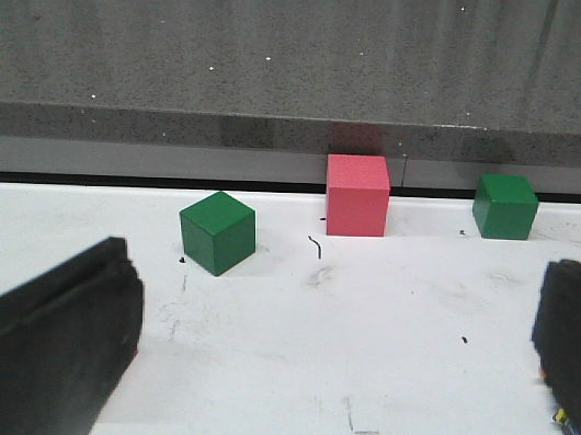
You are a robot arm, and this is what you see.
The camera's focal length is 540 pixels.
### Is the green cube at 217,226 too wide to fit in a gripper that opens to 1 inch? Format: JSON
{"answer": true}

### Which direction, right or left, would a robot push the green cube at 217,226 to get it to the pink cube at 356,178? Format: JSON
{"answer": "right"}

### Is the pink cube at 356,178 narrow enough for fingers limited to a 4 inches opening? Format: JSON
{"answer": true}

